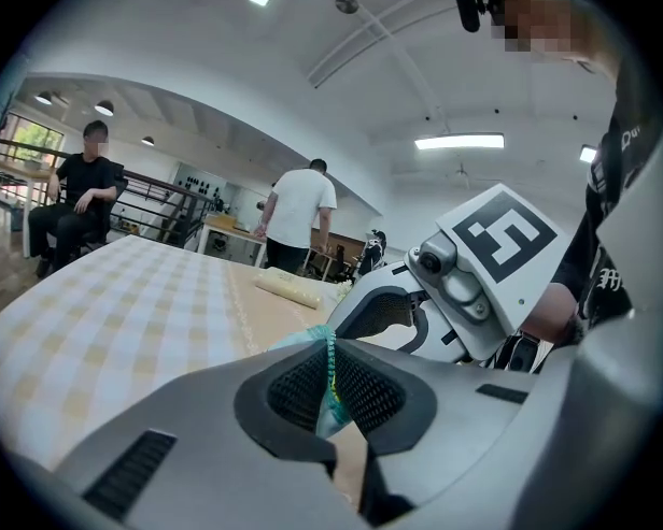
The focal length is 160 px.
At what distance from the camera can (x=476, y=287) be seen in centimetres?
9.4

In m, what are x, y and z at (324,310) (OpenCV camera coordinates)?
(-0.024, 0.159, 0.561)

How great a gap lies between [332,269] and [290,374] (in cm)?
415.8

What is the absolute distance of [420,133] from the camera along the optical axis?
7.683 feet

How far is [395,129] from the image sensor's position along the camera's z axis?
256.0cm

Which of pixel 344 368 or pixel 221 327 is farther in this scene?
pixel 221 327

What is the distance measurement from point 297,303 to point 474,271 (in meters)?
0.49

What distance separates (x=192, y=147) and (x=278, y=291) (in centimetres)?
566.7

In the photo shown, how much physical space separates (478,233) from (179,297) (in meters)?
0.48

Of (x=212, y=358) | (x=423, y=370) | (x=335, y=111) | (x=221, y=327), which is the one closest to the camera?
(x=423, y=370)

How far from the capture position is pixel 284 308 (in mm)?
458

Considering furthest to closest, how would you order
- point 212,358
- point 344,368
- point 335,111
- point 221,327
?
point 335,111, point 221,327, point 212,358, point 344,368

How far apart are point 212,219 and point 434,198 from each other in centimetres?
433.0

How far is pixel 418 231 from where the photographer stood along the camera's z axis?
11.222ft

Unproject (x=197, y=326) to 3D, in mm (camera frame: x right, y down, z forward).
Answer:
(-242, 113, 234)

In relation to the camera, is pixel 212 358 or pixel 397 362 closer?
pixel 397 362

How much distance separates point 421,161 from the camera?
9.734ft

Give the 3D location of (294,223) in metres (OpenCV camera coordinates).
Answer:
(-0.310, -0.352, 1.316)

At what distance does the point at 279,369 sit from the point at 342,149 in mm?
3558

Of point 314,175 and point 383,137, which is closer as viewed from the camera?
point 314,175

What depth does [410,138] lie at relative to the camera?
2489mm

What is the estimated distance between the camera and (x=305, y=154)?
2.39 m

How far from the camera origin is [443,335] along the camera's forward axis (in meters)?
0.10
